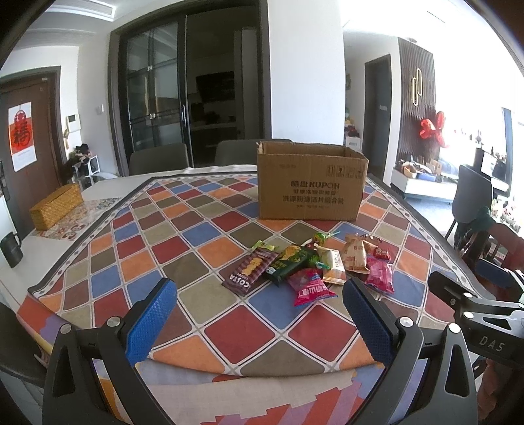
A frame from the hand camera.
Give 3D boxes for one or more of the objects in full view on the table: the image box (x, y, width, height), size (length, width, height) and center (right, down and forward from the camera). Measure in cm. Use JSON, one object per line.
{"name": "red snack packet", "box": [288, 269, 50, 38], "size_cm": [5.8, 5.3, 3.0], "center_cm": [6.6, 10.2, 26.0]}
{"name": "dark green snack packet", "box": [265, 245, 51, 41], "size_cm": [7.9, 4.4, 2.9], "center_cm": [4.3, 8.2, 29.9]}

